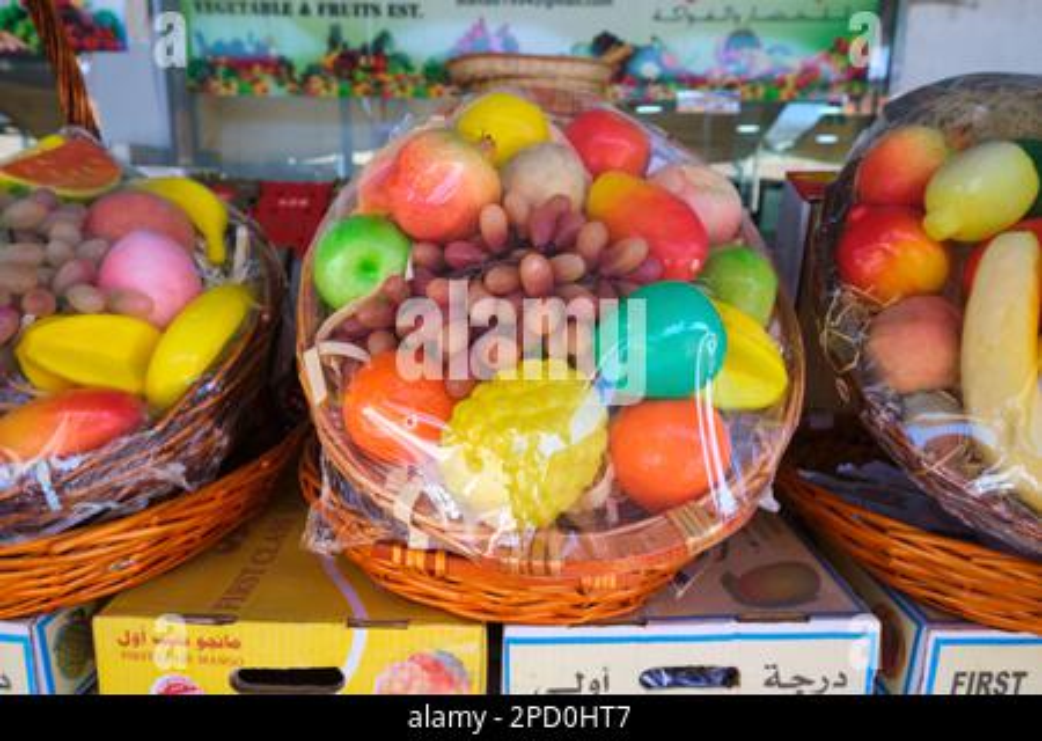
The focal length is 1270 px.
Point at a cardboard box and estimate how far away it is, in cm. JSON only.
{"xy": [281, 626], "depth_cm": 88.4}
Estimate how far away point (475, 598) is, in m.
0.87
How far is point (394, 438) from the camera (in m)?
0.84
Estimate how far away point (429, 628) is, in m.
0.88
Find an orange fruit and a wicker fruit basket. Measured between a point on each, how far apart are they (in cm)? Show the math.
Orange fruit: at (668, 452), depth ≈ 83.4 cm
Wicker fruit basket: at (598, 499), depth ≈ 85.2 cm
Gap across the image ≈ 5.5 cm
Depth gap = 85.2 − 83.4 = 1.8 cm
Distance = √(gap across the image² + depth gap²) = √(5.5² + 1.8²) = 5.8 cm
